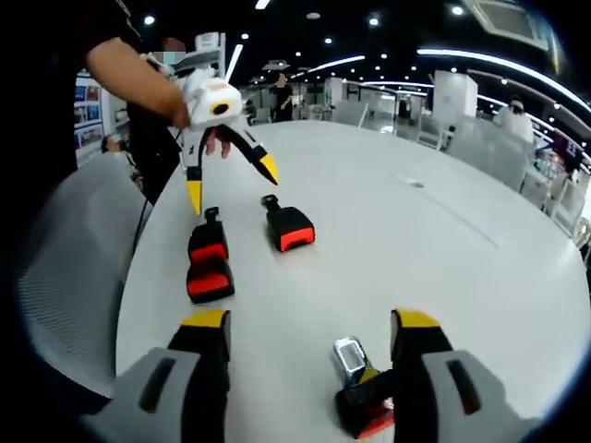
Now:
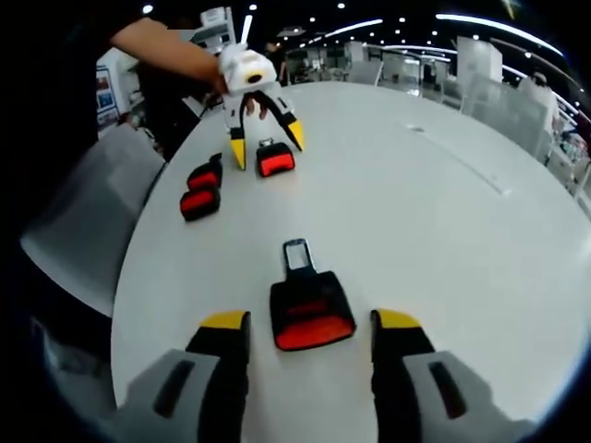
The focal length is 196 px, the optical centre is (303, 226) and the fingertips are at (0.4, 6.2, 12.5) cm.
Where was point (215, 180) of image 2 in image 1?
[223, 252]
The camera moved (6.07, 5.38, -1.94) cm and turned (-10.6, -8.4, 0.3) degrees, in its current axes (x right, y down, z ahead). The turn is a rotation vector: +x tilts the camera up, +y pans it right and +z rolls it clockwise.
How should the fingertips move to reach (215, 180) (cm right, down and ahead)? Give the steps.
Match in image 1: (223, 252)
Lens distortion: too large to triangulate
Depth ≈ 25.1 cm
Right of the camera ≈ -12.4 cm
Down from the camera ≈ -6.5 cm
From the fingertips = (right, down, depth) - fingertips = (-12.4, -6.5, 25.1) - (0.4, 6.2, 12.5) = (-12.8, -12.7, 12.6) cm
Between the fingers? no
